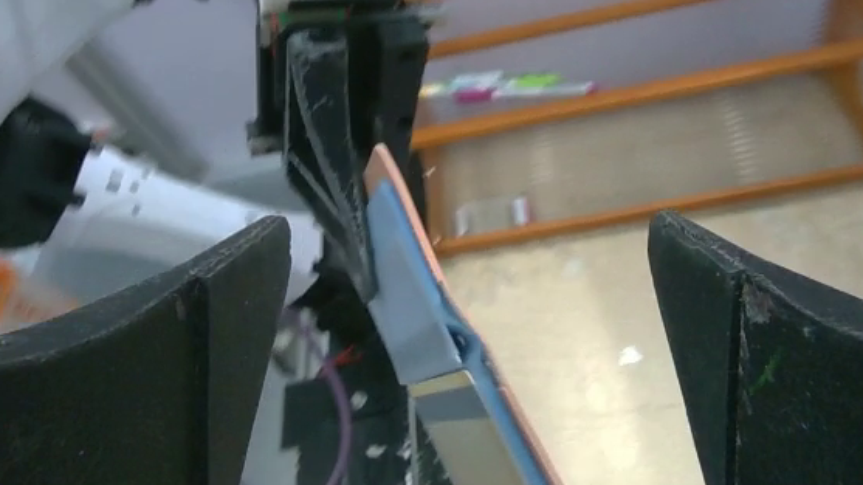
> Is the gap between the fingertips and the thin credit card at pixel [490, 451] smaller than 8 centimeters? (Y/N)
N
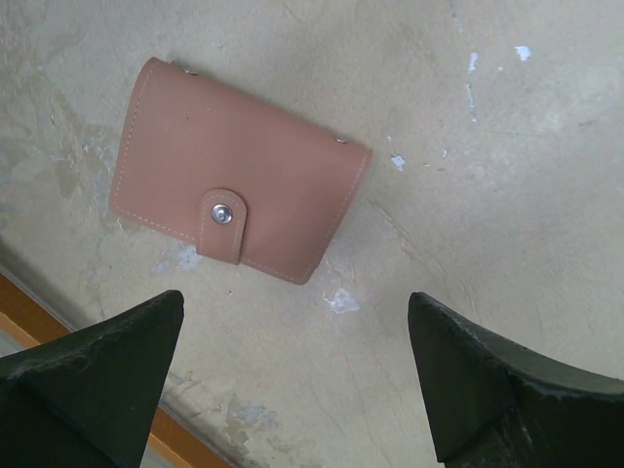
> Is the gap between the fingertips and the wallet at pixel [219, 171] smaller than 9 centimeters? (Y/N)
Y
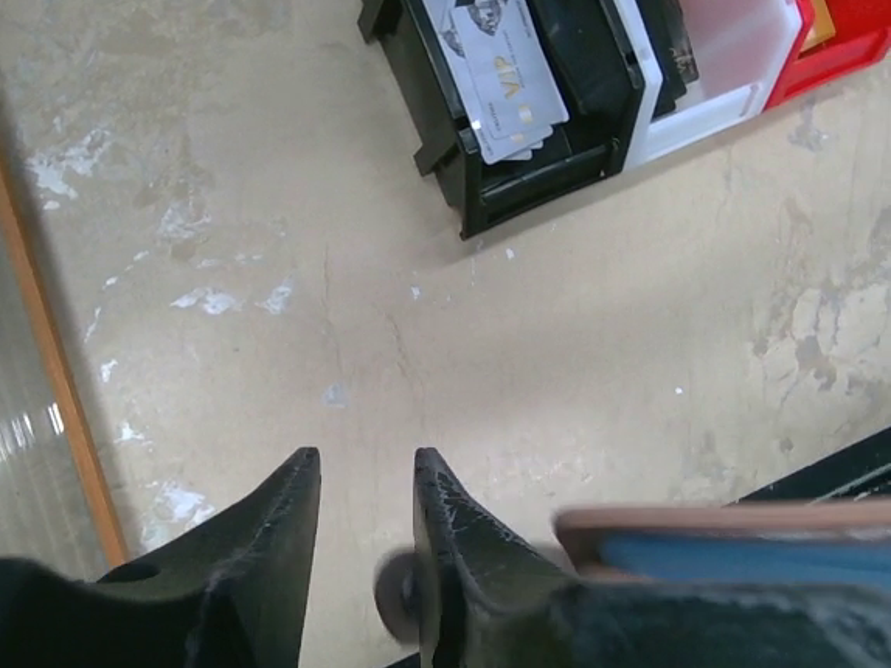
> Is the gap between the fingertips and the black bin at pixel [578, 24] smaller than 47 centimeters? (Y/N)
Y
